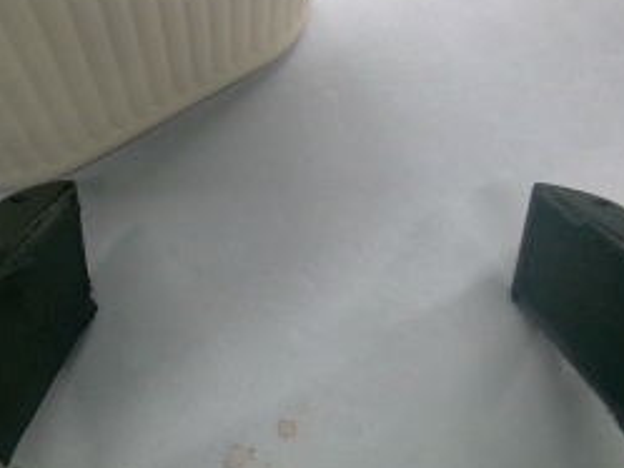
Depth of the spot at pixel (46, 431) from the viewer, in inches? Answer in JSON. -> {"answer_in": 3.5}
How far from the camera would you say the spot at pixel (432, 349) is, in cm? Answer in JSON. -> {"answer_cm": 10.3}
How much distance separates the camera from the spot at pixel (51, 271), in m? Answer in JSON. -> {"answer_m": 0.076}
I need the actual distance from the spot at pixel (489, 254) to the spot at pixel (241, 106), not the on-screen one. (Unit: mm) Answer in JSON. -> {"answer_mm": 62}
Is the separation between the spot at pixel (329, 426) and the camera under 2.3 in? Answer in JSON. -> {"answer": false}
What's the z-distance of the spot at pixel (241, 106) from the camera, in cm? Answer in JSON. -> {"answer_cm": 12.3}
